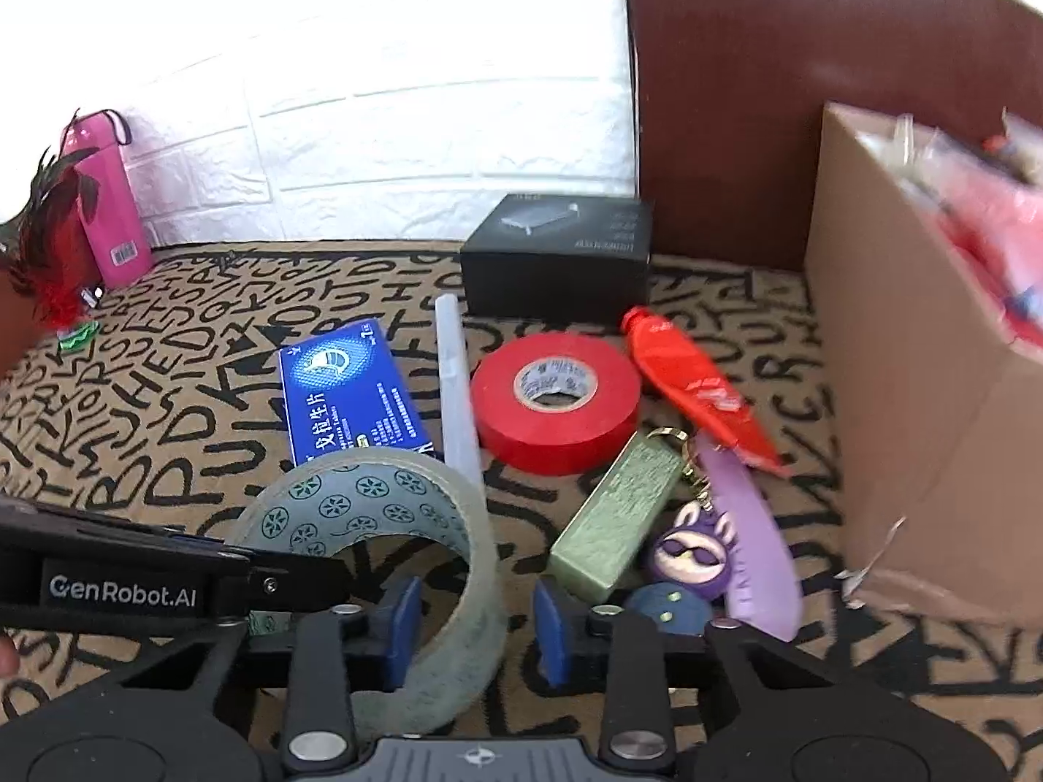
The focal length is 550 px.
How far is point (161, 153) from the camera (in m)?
0.433
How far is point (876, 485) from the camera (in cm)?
15.3
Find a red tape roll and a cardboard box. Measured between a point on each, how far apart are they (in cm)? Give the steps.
Red tape roll: at (539, 436), depth ≈ 21.4 cm
Cardboard box: at (556, 258), depth ≈ 26.5 cm
Difference across the image ≈ 9.4 cm
Depth difference = 26.5 - 21.4 = 5.1 cm
Distance = √(difference across the image² + depth difference²) = √(9.4² + 5.1²) = 10.7 cm
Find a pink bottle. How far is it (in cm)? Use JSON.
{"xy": [113, 231], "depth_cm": 44.2}
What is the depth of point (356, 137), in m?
0.380
